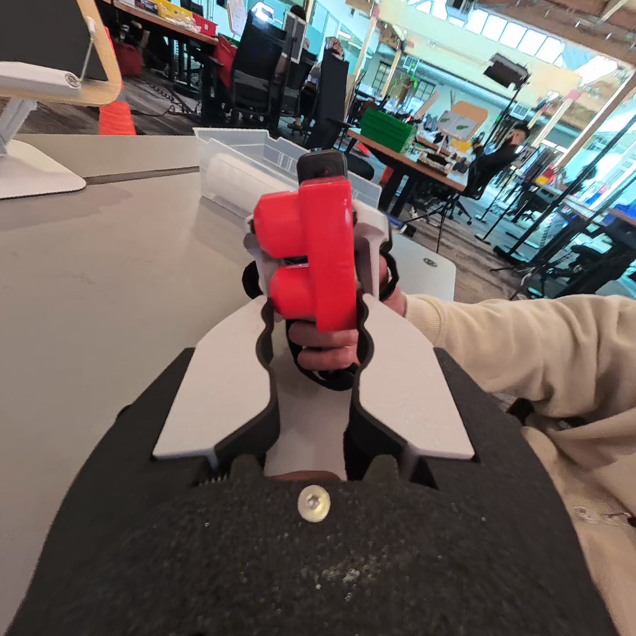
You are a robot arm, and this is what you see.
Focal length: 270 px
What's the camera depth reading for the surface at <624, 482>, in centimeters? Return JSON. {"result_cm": 25.3}
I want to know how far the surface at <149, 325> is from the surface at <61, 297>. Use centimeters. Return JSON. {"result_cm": 8.3}
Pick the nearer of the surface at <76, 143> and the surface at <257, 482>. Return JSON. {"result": "surface at <257, 482>"}
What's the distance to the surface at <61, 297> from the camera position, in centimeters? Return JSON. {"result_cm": 25.3}
